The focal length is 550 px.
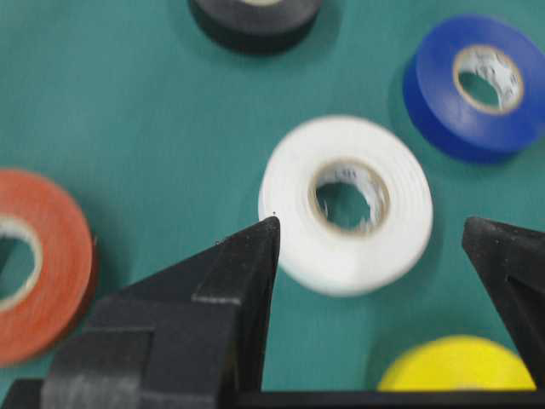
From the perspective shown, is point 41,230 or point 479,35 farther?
point 479,35

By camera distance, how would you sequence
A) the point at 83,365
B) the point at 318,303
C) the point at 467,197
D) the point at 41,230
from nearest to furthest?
the point at 83,365 → the point at 41,230 → the point at 318,303 → the point at 467,197

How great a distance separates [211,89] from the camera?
27.2 centimetres

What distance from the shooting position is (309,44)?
11.30 inches

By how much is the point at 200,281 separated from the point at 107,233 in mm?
154

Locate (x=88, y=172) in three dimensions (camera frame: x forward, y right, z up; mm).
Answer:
(249, -81, 18)

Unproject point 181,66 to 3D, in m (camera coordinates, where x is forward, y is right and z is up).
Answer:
(0.274, -0.043, 0.072)

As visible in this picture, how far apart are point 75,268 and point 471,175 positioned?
7.48 inches

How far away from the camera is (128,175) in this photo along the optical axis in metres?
0.251

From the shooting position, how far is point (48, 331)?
207 mm

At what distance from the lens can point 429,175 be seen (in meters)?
0.272

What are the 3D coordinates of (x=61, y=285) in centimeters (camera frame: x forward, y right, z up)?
(21.4, -8.0, -2.8)

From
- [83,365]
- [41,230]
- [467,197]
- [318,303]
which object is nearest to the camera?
[83,365]

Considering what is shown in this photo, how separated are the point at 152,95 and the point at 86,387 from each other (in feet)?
0.701

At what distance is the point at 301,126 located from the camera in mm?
271

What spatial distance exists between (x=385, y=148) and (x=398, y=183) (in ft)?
0.057

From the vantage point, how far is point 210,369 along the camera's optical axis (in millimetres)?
72

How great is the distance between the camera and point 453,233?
0.263m

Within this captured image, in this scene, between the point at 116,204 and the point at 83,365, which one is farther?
the point at 116,204

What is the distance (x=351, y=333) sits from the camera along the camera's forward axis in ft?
0.791

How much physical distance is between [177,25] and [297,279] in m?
0.142

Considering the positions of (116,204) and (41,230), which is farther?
(116,204)

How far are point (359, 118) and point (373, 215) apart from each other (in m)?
0.056
